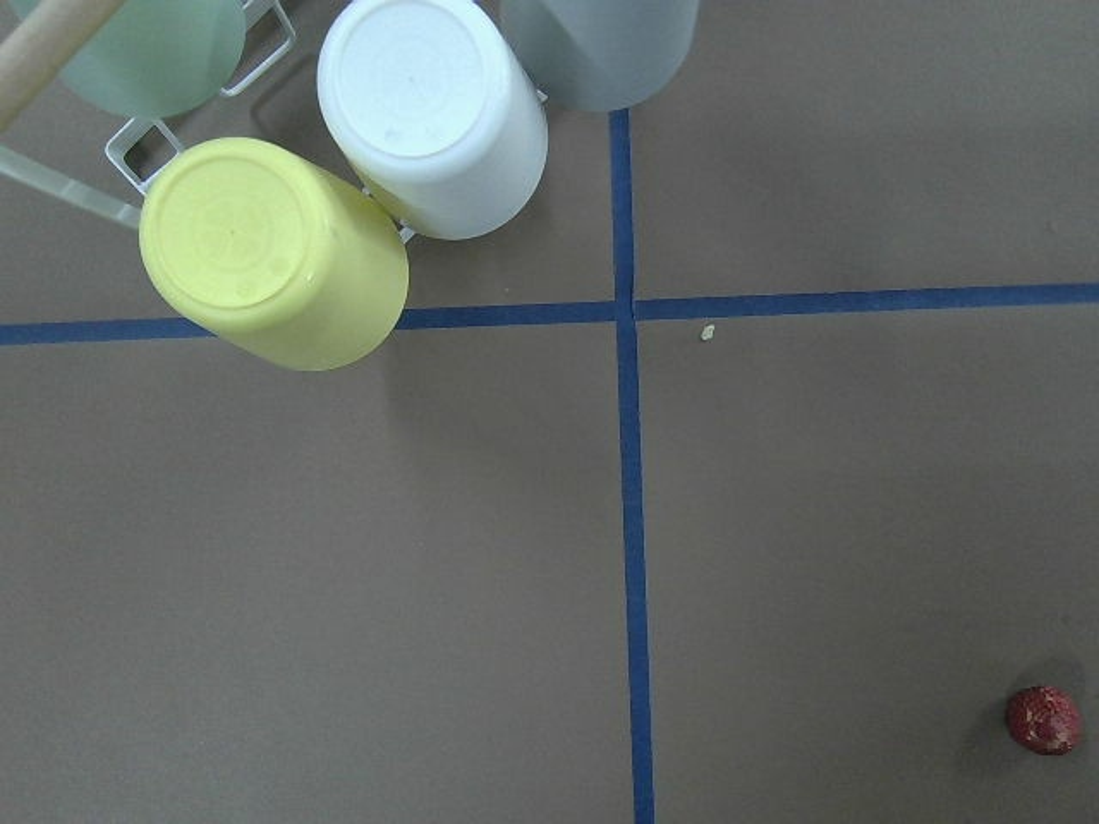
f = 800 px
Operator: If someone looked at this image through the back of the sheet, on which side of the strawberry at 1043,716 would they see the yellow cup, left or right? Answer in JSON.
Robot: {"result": "right"}
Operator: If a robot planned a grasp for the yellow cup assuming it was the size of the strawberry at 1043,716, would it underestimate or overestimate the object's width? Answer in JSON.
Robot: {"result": "underestimate"}
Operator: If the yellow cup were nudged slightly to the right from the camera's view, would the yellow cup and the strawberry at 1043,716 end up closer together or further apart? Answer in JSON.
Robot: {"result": "closer together"}
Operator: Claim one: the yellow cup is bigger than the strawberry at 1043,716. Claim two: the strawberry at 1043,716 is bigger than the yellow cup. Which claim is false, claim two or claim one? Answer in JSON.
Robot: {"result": "claim two"}
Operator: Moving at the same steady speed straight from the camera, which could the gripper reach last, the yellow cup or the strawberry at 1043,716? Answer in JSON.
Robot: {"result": "the strawberry"}
